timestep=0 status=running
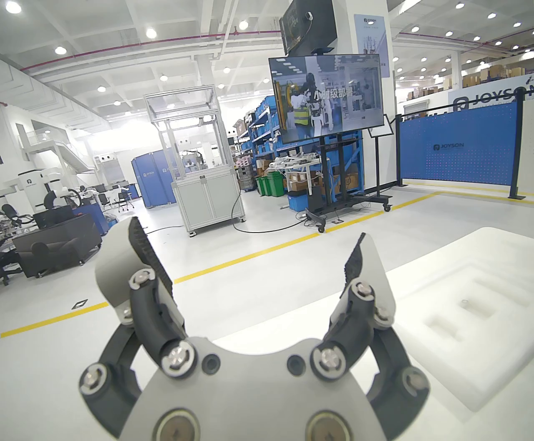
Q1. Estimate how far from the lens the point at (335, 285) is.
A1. About 1.39 m.

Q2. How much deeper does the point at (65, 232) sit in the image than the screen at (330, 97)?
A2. About 0.72 m.

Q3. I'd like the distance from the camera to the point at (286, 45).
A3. About 3.04 m.

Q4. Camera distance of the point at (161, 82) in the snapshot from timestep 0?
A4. About 6.31 m.

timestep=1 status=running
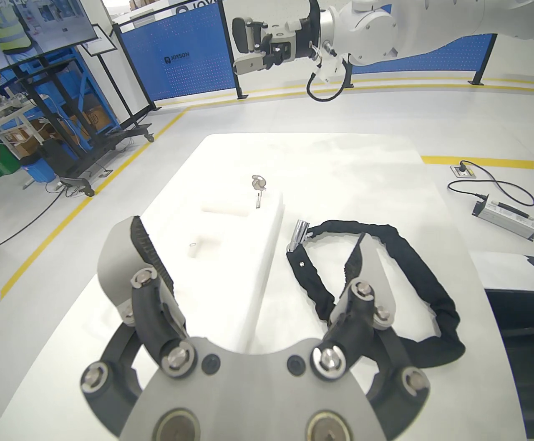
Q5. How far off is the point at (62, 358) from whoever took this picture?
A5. About 0.27 m.

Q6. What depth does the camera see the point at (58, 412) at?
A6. About 0.22 m.

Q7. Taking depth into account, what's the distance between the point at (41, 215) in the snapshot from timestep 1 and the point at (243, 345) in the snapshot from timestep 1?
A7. About 2.34 m.

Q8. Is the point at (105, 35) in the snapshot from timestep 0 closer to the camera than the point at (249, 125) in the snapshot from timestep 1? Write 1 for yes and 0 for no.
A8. 0

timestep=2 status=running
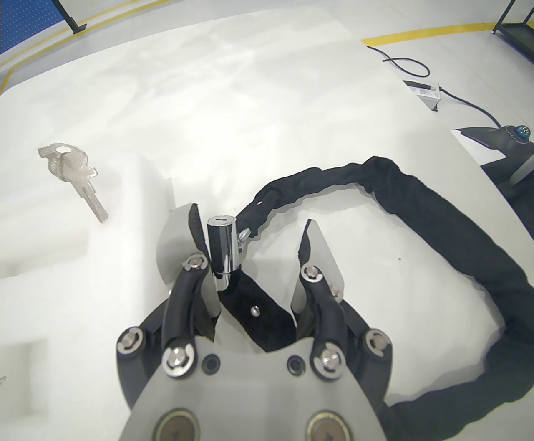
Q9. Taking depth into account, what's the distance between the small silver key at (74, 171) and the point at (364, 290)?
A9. About 0.23 m.

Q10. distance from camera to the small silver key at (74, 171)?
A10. About 0.13 m.

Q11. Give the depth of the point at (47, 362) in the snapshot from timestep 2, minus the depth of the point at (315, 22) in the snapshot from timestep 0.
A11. -2.46 m.

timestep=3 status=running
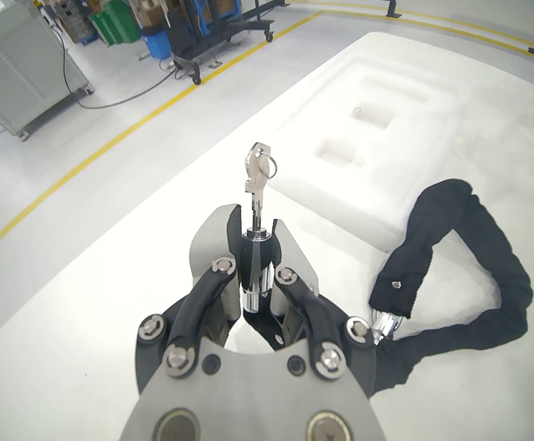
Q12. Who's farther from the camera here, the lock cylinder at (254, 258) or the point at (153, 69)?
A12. The point at (153, 69).

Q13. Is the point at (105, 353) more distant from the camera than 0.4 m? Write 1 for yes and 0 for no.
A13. 0

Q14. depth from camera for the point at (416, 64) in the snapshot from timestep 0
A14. About 6.59 m.

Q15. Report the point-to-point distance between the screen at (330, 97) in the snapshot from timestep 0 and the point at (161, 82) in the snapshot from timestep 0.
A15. About 6.57 m.

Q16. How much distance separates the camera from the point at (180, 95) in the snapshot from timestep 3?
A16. About 1.64 m.

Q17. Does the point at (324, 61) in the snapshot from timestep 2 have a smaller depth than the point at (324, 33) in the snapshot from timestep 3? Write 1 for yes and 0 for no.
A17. 1

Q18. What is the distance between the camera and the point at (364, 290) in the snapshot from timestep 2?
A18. About 0.15 m.

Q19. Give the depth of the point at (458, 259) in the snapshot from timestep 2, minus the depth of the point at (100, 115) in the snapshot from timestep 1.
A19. -2.26 m.

